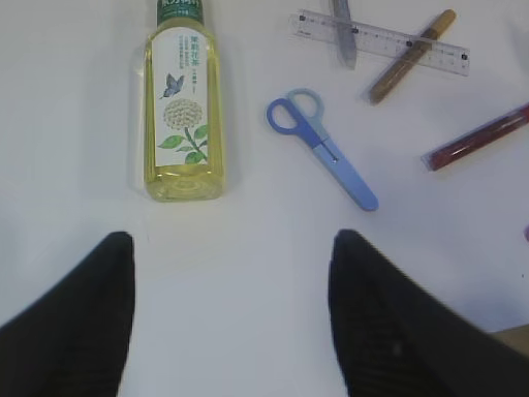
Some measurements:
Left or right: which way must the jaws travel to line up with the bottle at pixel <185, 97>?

Left, no doubt.

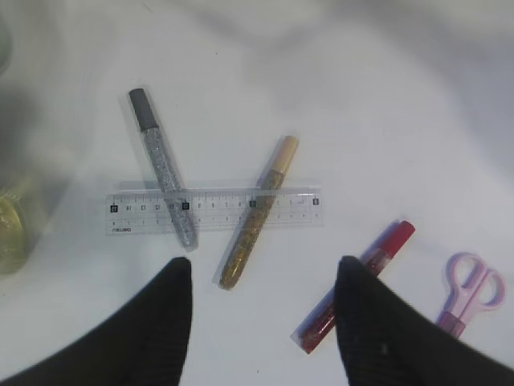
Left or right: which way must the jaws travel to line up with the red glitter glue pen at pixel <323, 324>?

Right, no doubt.

